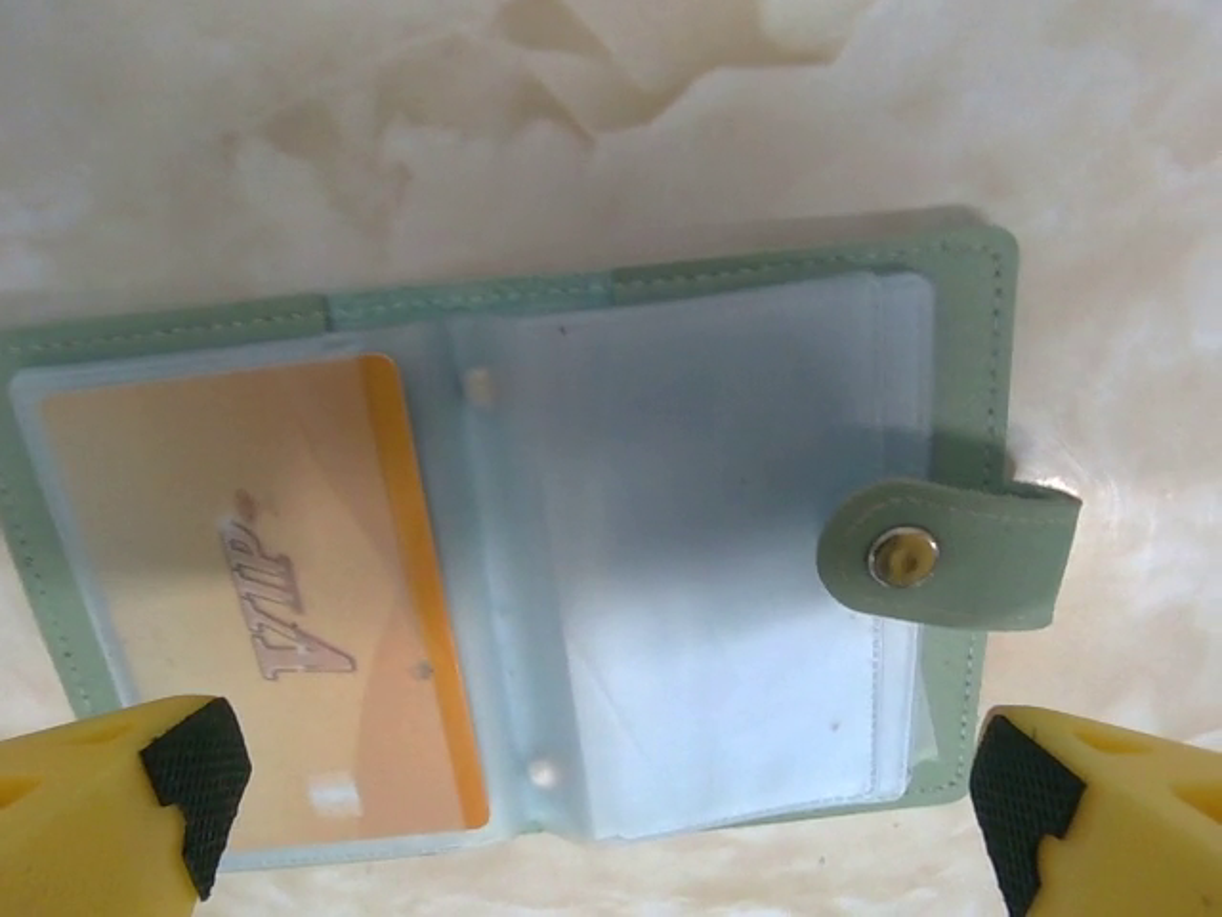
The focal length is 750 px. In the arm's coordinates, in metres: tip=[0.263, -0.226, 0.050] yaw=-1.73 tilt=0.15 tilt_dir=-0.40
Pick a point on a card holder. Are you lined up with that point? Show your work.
Card holder: pixel (726, 554)
Going straight down, the gripper lands at: (596, 596)
Gap right in the picture ≈ 0.022 m
Gap up in the picture ≈ 0.009 m
Picture right, in the arm's axes = (cos(yaw), sin(yaw)) = (cos(-1.73), sin(-1.73)) = (-0.159, -0.987)
Picture up, in the arm's axes = (-sin(yaw), cos(yaw)) = (0.987, -0.159)
Move = gap right · picture right + gap up · picture up = 0.022 · (-0.159, -0.987) + 0.009 · (0.987, -0.159) = (0.005, -0.023) m
Target = tip + move = (0.263, -0.226) + (0.005, -0.023) = (0.268, -0.249) m
Length of the move = √(0.005² + (-0.023)²) = 0.024 m
Lined up (within 0.02 m)? 0.024 ≥ 0.02, so no
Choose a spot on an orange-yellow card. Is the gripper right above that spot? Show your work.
Orange-yellow card: pixel (251, 575)
Going straight down, the gripper lands at: (596, 596)
Gap right in the picture ≈ -0.059 m
Gap up in the picture ≈ 0.004 m
Picture right, in the arm's axes = (cos(yaw), sin(yaw)) = (cos(-1.73), sin(-1.73)) = (-0.159, -0.987)
Picture up, in the arm's axes = (-sin(yaw), cos(yaw)) = (0.987, -0.159)
Move = gap right · picture right + gap up · picture up = -0.059 · (-0.159, -0.987) + 0.004 · (0.987, -0.159) = (0.013, 0.058) m
Target = tip + move = (0.263, -0.226) + (0.013, 0.058) = (0.276, -0.168) m
Length of the move = √(0.013² + 0.058²) = 0.059 m
Lined up (within 0.02 m)? 0.059 ≥ 0.02, so no
